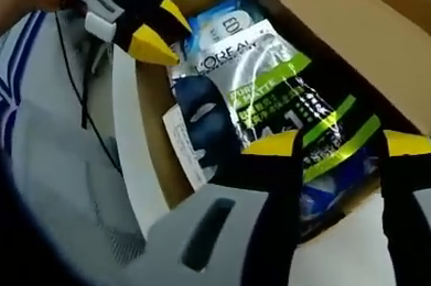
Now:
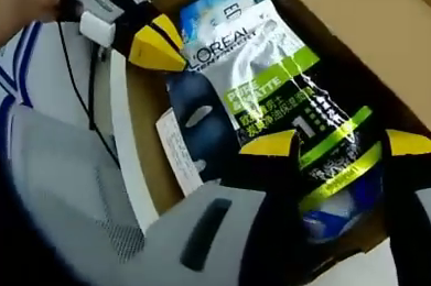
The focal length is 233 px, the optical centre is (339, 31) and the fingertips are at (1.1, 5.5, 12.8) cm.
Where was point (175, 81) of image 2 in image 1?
[182, 83]
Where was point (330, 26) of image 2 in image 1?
[317, 33]
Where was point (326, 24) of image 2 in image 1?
[314, 31]
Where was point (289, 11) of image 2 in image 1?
[282, 23]
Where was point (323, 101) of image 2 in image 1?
[312, 97]
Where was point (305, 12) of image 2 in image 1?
[297, 23]
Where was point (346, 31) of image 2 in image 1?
[334, 39]
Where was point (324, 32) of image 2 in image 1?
[315, 40]
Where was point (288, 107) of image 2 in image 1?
[281, 103]
